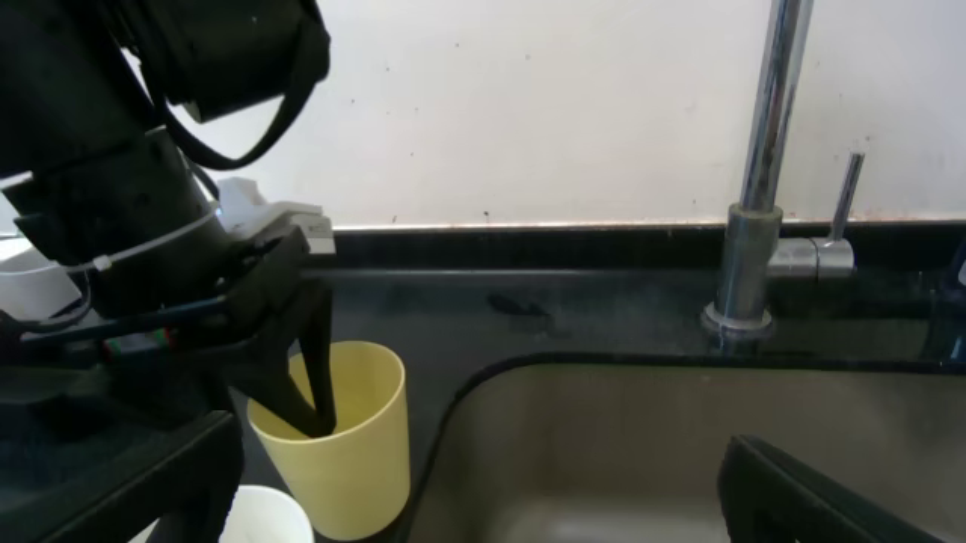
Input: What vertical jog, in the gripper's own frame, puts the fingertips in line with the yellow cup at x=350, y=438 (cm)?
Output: In the gripper's own frame, the vertical correction needed to align with the yellow cup at x=350, y=438 is 8.9 cm down.
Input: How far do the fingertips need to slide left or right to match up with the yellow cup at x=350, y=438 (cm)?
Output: To be in line with the yellow cup at x=350, y=438, the fingertips should slide 5.9 cm left.
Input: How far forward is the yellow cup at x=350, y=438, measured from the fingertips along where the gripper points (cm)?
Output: Along the tool axis, the yellow cup at x=350, y=438 sits beyond the tool tip by 8.6 cm.
